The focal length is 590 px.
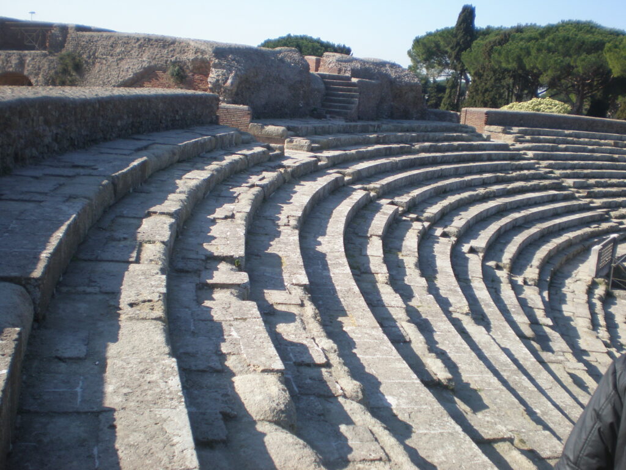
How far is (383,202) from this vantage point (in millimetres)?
10109

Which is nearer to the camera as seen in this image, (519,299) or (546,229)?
(519,299)

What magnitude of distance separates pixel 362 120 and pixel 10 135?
1213 cm

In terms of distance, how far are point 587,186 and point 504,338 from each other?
10.7 metres

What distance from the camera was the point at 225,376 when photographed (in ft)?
10.4

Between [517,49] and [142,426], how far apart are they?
31155 millimetres

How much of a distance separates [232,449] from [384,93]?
16.0 metres

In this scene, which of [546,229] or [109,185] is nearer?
[109,185]

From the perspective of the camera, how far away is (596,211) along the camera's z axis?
1451 cm

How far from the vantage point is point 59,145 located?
20.3 feet

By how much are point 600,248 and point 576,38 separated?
21.7m

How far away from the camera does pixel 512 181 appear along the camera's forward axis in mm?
14500

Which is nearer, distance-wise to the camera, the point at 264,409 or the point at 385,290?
the point at 264,409

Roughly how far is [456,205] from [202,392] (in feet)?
31.0

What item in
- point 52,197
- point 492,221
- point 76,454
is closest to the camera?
point 76,454

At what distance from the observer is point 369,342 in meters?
4.55

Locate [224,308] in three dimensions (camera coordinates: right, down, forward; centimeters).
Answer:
(-60, 50, 404)

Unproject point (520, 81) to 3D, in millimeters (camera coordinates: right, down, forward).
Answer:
(10848, -8036, 30828)

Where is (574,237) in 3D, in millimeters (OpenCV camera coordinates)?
(5504, 58, 12422)

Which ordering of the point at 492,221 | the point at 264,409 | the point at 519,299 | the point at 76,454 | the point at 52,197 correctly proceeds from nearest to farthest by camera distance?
1. the point at 76,454
2. the point at 264,409
3. the point at 52,197
4. the point at 519,299
5. the point at 492,221

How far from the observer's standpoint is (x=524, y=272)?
10.1 metres

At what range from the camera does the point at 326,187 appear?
931cm

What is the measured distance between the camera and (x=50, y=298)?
3375 mm
